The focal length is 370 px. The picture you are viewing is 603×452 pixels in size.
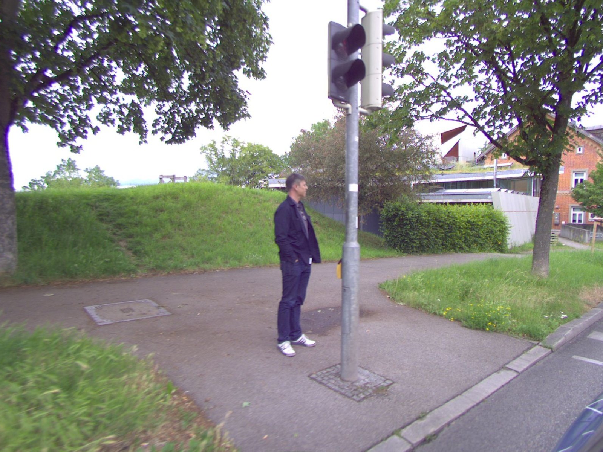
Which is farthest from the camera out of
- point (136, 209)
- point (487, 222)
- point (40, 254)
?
point (487, 222)

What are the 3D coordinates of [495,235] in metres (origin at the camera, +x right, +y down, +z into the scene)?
(9.50, 0.43, 18.40)

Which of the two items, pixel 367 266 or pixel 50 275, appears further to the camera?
pixel 367 266

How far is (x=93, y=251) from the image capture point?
7750 mm

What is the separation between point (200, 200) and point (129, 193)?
7.02 ft

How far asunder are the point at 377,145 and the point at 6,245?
460 inches

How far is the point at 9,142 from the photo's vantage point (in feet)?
21.4

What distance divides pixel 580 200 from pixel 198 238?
40.2 meters

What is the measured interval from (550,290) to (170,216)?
936cm

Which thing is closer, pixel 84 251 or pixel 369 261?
pixel 84 251

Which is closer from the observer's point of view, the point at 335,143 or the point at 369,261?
the point at 369,261

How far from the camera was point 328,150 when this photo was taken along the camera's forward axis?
1579 cm

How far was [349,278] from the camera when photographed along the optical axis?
26.2ft

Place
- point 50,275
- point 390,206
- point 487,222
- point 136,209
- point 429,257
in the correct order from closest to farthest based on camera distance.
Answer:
1. point 50,275
2. point 136,209
3. point 429,257
4. point 390,206
5. point 487,222

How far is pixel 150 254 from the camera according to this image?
840 centimetres

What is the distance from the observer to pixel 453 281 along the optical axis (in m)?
7.38

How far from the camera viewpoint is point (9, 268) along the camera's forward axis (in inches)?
255

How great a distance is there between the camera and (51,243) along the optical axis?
796 centimetres

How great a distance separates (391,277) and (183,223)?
603 centimetres

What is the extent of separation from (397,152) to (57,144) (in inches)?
443

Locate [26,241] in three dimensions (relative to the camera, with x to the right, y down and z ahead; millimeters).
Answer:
(-5830, 315, 7869)

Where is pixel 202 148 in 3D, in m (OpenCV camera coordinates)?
(-13.80, -10.40, 52.13)

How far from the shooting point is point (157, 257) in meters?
8.51
